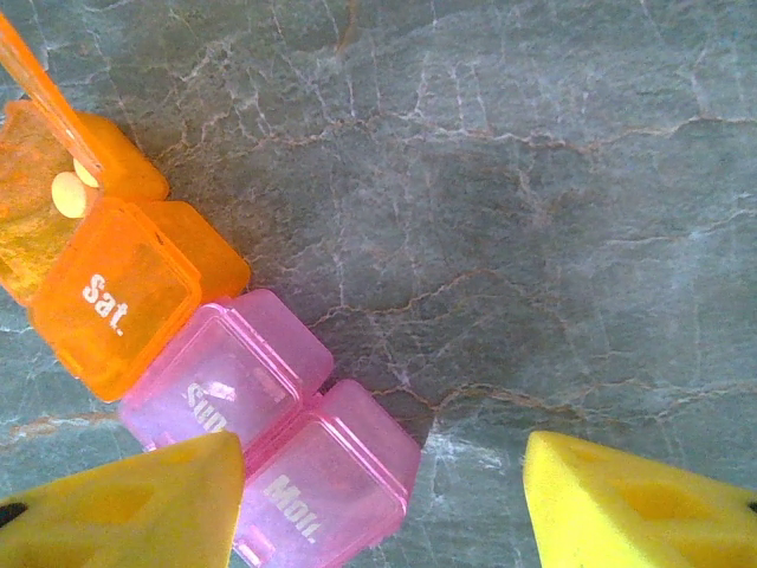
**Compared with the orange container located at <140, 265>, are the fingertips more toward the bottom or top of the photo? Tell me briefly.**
The fingertips are nearer the bottom of the photo than the orange container located at <140, 265>.

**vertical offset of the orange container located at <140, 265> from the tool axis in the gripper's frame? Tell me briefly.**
The gripper should go 0.035 meters up.

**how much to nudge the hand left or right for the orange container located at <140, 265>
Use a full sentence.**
The left-right offset of the orange container located at <140, 265> with respect to the end effector is 0.049 meters to the left.

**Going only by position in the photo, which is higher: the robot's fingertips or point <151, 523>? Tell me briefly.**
The robot's fingertips are higher in the photo.

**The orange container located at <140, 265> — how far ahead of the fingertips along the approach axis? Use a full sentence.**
Along the gripper's pointing direction, the orange container located at <140, 265> lies ahead of the fingertips by 0.015 meters.

